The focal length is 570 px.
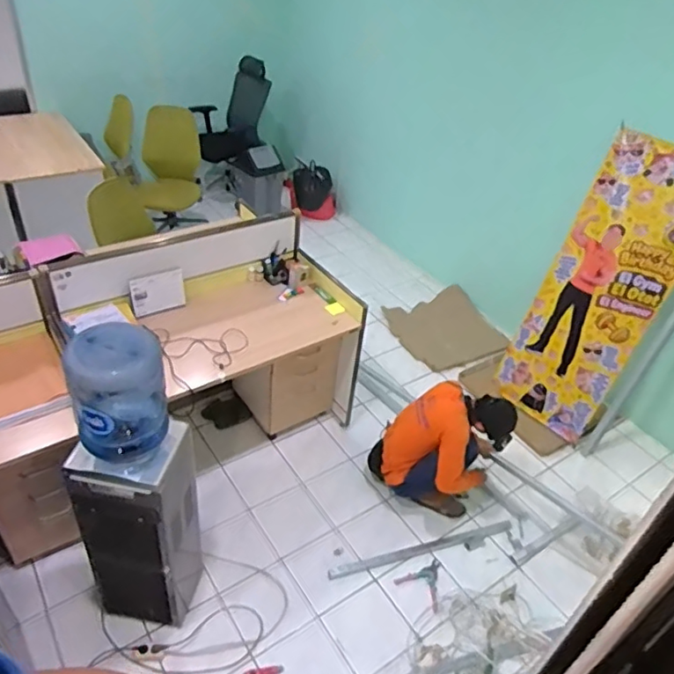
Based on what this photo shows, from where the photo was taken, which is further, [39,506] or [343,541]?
[343,541]

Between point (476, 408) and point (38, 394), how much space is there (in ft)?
5.94

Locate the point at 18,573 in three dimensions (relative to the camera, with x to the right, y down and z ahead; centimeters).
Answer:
(-134.4, 99.8, 240.2)

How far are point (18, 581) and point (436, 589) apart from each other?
1.79 meters

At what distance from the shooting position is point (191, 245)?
2.62 m

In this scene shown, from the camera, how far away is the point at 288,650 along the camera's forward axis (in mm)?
2300

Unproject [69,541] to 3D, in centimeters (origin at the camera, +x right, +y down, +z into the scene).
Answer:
(-117.9, 90.3, 251.0)

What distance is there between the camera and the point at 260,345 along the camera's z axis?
8.491 ft

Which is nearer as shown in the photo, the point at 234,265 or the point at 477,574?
the point at 477,574

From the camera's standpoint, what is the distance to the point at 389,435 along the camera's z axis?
9.371 feet

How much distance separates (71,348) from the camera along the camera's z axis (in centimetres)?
157.2

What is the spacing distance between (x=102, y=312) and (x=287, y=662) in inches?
65.54

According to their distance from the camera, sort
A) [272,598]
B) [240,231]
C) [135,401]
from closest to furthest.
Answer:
1. [135,401]
2. [272,598]
3. [240,231]

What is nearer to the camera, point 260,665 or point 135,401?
point 135,401

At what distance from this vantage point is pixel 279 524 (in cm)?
275.6

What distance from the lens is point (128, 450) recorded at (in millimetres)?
1706

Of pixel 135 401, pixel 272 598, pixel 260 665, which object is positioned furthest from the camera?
pixel 272 598

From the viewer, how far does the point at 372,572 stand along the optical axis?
260.0 centimetres

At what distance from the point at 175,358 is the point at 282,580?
3.620ft

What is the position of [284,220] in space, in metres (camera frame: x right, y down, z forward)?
(-0.268, -0.597, 2.908)

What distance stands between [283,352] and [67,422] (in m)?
0.92

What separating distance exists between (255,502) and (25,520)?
1.02 meters

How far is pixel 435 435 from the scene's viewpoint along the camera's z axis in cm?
261.9
